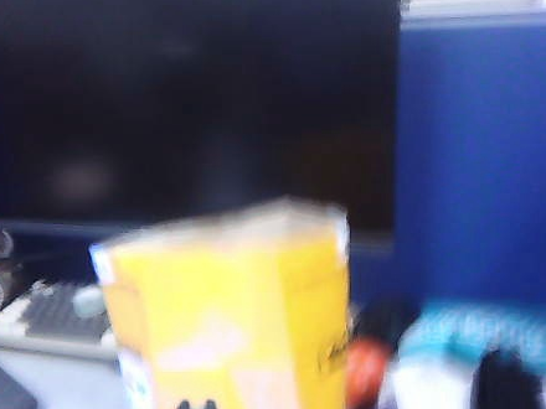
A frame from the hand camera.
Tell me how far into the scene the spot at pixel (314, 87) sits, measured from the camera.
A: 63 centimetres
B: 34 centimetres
A: 63 centimetres
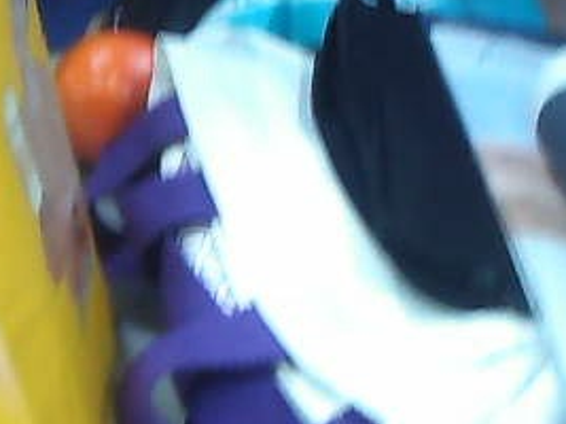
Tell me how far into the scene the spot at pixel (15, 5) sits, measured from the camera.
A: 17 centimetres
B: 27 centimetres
B: 27 centimetres
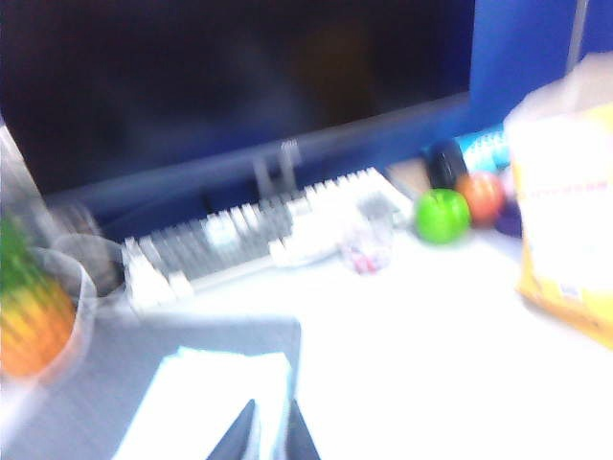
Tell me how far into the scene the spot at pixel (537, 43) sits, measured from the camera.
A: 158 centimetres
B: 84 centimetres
B: 84 centimetres
